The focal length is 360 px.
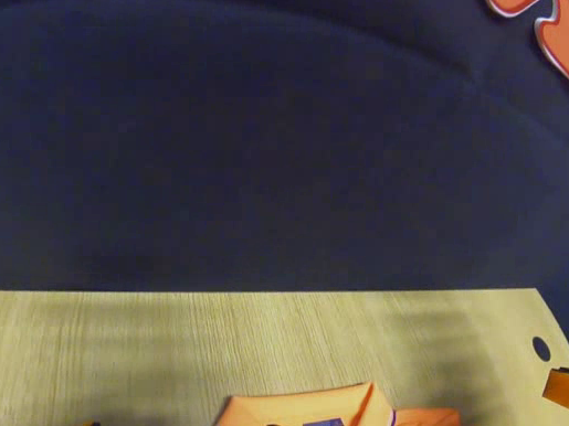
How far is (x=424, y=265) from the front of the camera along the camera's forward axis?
0.424m

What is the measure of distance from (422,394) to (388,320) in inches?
4.54

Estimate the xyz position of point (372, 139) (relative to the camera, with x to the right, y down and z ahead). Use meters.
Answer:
(0.070, -0.066, 0.265)

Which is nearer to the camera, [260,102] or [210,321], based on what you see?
[260,102]

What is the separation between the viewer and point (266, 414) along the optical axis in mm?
251

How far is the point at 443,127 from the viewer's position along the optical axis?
10.60 inches

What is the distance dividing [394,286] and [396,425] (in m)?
0.211

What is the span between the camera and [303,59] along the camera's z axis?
20.9 centimetres

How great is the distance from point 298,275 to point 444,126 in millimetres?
231

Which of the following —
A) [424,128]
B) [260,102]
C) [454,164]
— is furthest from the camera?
[454,164]

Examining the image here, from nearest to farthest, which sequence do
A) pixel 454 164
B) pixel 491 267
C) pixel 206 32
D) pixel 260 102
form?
pixel 206 32 → pixel 260 102 → pixel 454 164 → pixel 491 267

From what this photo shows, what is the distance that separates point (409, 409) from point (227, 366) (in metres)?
0.200

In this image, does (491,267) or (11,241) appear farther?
(491,267)

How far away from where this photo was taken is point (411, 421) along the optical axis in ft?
0.937

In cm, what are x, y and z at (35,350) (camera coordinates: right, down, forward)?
(-22.5, 13.7, 24.1)

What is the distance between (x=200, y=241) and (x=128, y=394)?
0.549 feet

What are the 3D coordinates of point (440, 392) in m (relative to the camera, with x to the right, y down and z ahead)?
(0.194, 0.210, 0.329)

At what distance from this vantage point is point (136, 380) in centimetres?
25.3

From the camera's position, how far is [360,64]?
21.6 centimetres

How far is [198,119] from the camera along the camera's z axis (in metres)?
0.225

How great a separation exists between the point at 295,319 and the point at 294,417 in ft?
0.438

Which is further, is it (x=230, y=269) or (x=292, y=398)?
(x=230, y=269)

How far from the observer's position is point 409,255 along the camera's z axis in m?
0.399
